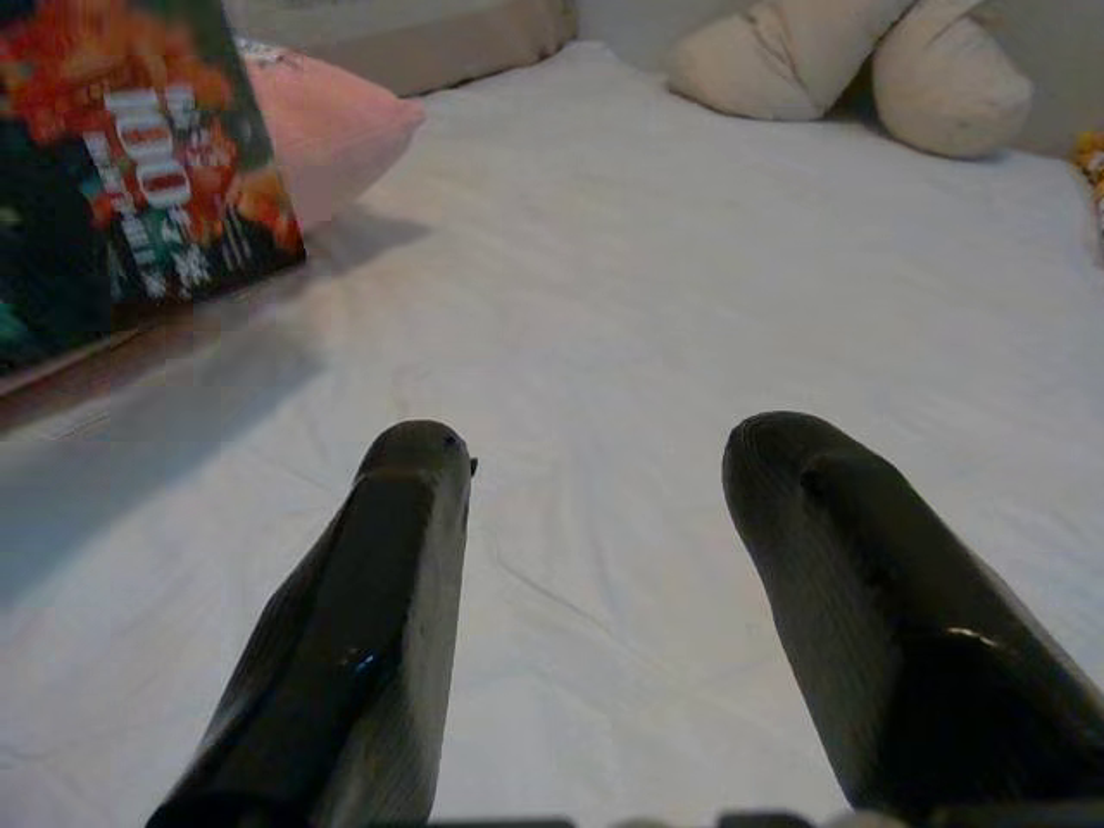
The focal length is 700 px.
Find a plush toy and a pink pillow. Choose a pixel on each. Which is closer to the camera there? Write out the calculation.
Plush toy: pixel (780, 61), depth ≈ 89.0 cm
Pink pillow: pixel (338, 130), depth ≈ 42.5 cm
Depths: 42.5 < 89.0
Closer to the camera: pink pillow
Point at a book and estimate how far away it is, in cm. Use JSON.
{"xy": [147, 206], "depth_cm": 28.3}
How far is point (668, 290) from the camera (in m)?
0.513
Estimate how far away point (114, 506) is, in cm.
29.0
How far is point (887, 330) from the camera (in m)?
0.507
